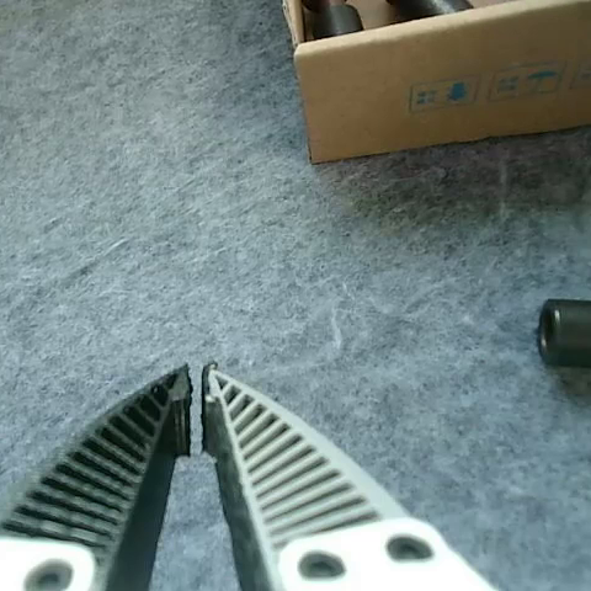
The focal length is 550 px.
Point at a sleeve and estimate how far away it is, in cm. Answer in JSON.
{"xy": [579, 333], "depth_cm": 14.0}
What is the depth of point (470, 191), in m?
0.178
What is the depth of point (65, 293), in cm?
20.4
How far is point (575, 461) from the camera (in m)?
0.142
